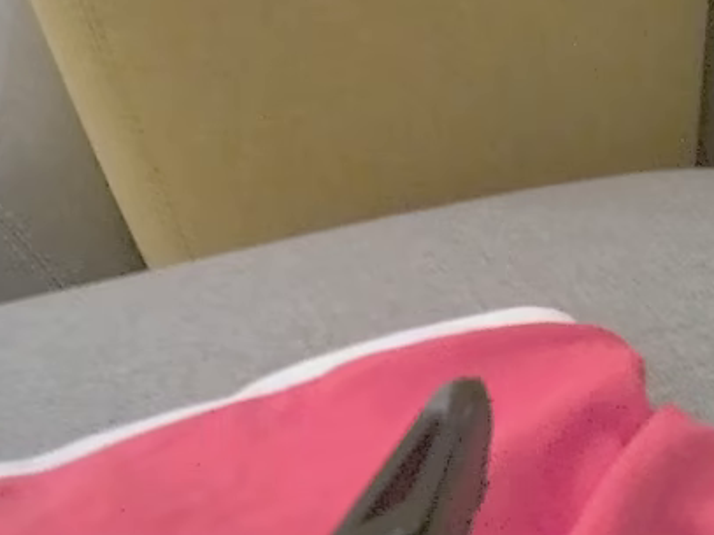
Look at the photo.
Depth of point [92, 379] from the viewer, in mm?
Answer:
Point [92, 379] sits about 264 millimeters away.
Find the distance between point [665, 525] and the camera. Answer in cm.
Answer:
Maybe 12.5 centimeters.
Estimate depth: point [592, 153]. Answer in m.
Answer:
That's 0.449 meters.
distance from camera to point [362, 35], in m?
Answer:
It's 0.393 meters away.
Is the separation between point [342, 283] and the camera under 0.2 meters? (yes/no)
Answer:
No
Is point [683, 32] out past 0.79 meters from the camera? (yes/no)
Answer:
No
